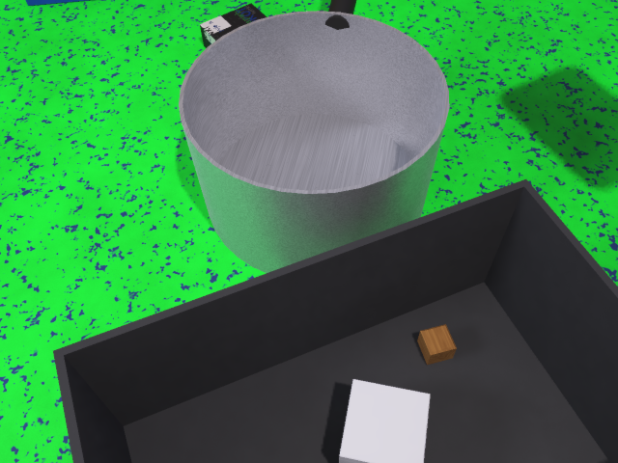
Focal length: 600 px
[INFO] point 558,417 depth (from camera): 16.2 inches.
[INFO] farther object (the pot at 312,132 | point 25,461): The pot at 312,132.
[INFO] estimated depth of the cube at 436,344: 16.6 inches.
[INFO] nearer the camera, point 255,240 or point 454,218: Point 454,218.
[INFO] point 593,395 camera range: 15.2 inches.
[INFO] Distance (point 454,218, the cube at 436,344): 3.9 inches.
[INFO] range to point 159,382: 15.1 inches.
